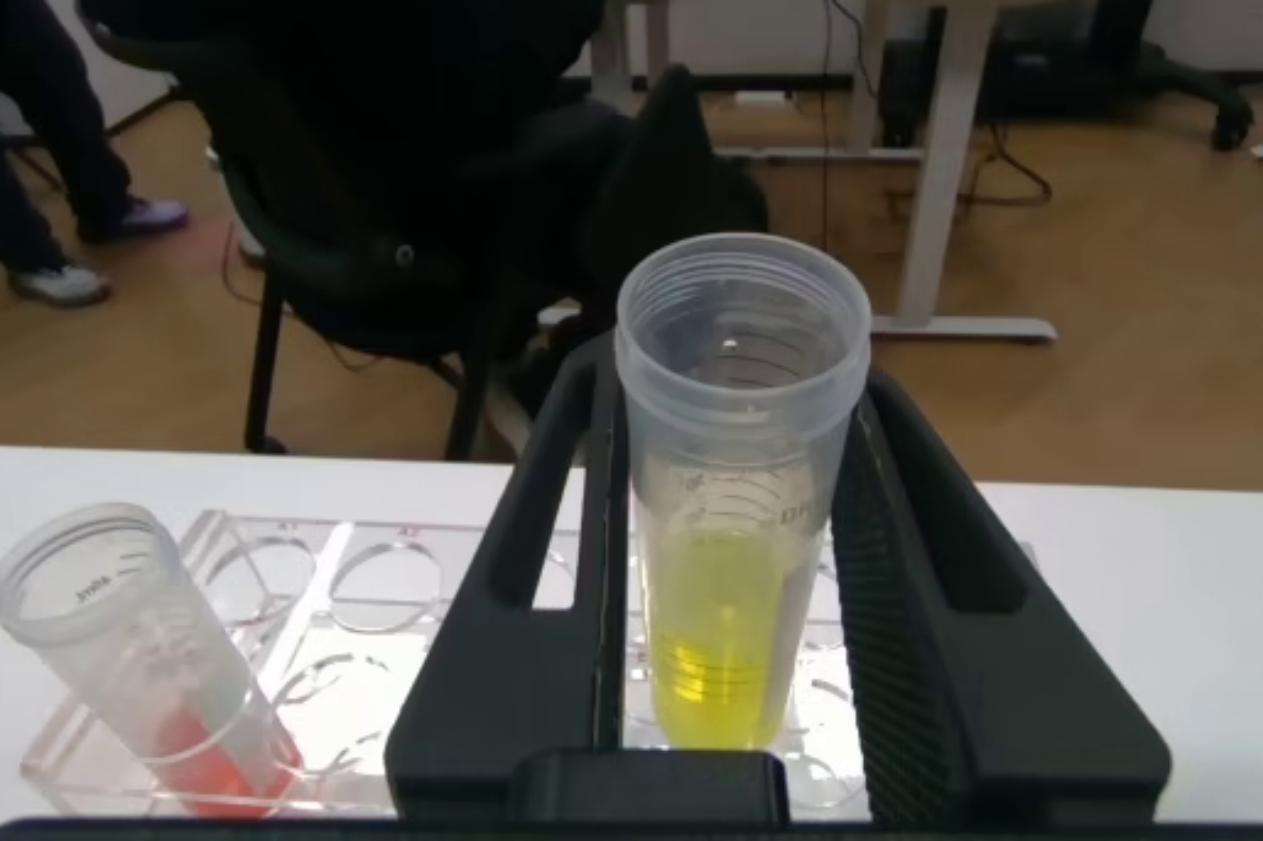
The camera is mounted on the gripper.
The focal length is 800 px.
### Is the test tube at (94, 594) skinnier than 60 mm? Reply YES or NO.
YES

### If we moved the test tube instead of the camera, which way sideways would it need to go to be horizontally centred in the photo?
right

